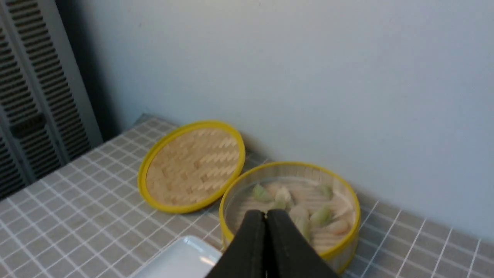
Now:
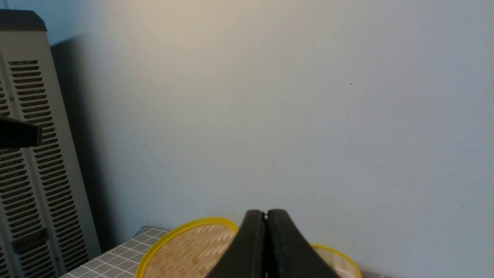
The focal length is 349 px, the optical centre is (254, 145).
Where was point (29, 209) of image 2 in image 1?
[23, 93]
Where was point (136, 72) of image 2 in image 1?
out of view
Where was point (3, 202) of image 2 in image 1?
out of view
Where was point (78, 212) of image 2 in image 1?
[74, 96]
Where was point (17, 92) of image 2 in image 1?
out of view
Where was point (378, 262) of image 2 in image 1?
[376, 186]
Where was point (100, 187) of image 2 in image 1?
[95, 69]
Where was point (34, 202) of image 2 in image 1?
[26, 86]
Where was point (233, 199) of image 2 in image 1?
[237, 105]
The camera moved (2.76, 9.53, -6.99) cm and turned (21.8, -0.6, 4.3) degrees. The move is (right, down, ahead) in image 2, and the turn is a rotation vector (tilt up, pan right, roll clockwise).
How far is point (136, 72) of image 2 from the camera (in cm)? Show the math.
In image 1: out of view, so can't triangulate
Depth by eye ≈ 103.3 cm
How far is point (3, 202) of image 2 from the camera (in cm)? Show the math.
In image 1: out of view, so can't triangulate
Depth by eye ≈ 101.4 cm
